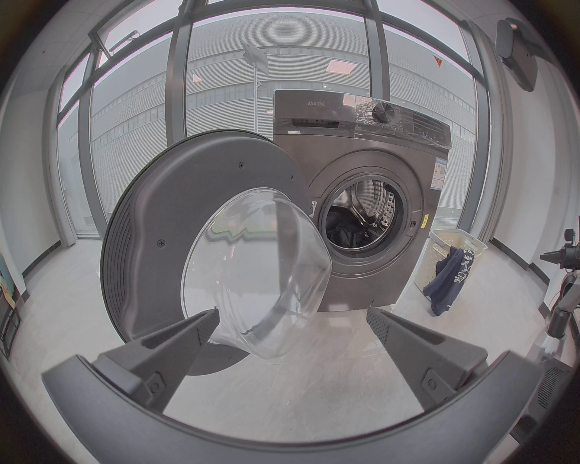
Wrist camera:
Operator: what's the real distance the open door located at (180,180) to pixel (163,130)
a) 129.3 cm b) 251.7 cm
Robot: a) 129.3 cm
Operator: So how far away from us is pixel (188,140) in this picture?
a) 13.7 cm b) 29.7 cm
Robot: a) 13.7 cm
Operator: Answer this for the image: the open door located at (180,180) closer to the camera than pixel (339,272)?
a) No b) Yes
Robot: b) Yes
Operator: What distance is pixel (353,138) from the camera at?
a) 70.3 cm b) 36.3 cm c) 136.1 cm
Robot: b) 36.3 cm
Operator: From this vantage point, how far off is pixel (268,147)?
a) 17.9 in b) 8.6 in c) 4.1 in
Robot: b) 8.6 in
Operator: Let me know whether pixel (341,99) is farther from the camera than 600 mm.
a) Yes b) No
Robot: b) No
